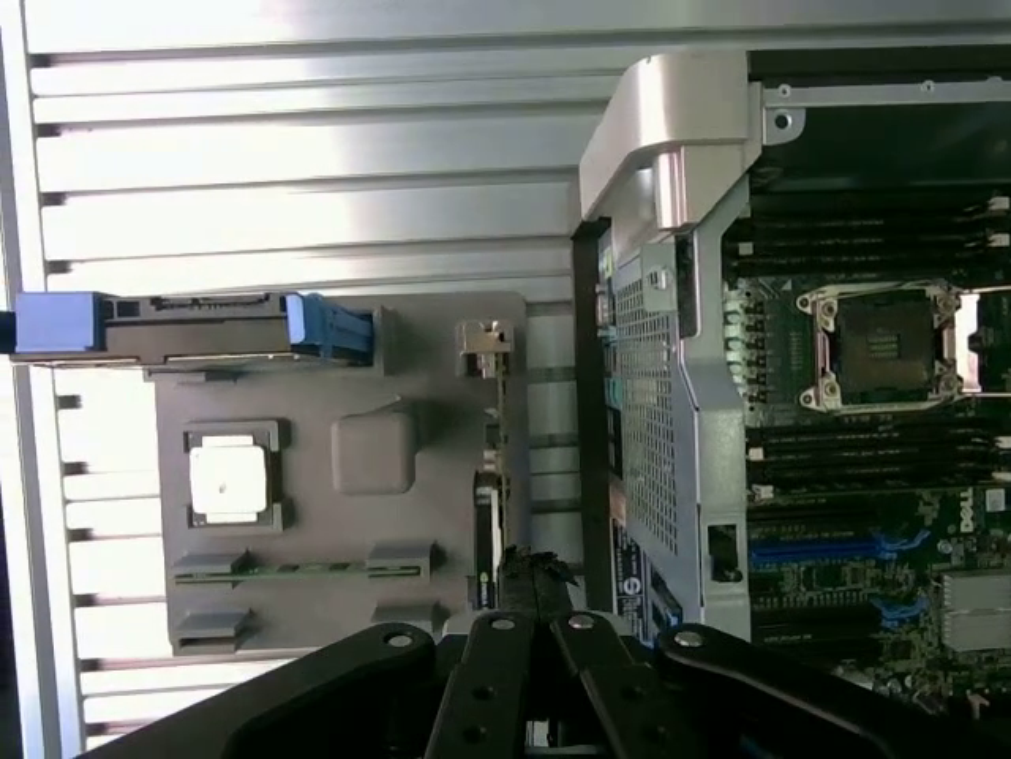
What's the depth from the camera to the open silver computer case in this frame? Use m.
0.362 m
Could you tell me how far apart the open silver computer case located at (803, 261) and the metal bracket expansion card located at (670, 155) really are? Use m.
0.189 m
